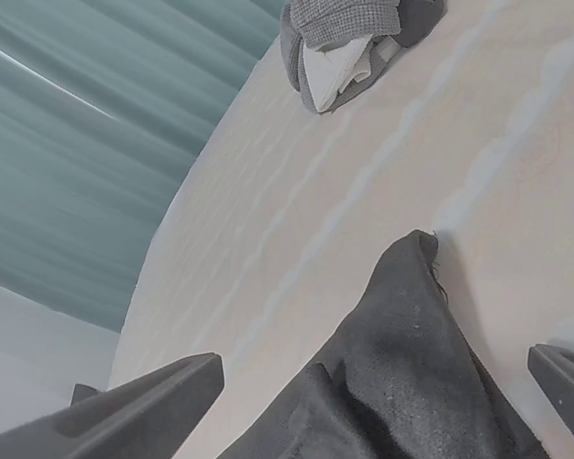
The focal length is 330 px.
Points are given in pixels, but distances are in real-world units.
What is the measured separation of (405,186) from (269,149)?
28.8 cm

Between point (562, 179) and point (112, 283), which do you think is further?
point (112, 283)

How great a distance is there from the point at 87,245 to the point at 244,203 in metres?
1.97

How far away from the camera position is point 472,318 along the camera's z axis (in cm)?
10.9

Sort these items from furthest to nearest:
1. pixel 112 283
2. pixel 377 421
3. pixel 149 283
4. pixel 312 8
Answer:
pixel 112 283 → pixel 149 283 → pixel 312 8 → pixel 377 421

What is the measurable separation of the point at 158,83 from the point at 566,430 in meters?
1.69

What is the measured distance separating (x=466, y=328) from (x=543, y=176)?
0.06 metres

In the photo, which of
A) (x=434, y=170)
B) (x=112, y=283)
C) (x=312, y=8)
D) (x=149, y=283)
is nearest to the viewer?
(x=434, y=170)

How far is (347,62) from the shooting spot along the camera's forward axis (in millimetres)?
234

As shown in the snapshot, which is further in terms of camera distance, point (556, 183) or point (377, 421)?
point (377, 421)

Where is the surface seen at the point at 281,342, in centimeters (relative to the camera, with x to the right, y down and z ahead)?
(-0.5, 7.4, 22.1)

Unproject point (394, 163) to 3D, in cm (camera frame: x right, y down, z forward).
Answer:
(6.1, -3.8, 18.5)

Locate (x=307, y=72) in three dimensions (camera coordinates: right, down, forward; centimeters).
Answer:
(1.5, -14.4, 29.2)

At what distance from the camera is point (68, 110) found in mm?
1483

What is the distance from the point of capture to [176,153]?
1670mm

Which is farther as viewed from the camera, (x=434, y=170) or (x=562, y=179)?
(x=434, y=170)

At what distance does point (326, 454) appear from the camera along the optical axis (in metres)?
0.12

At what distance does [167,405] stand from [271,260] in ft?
0.69

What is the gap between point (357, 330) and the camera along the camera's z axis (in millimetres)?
138

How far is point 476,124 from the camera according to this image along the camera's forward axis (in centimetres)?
13.8

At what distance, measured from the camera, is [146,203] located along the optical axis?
1845 mm

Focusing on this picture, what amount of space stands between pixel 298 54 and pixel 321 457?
362 millimetres

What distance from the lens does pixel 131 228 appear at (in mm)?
1940
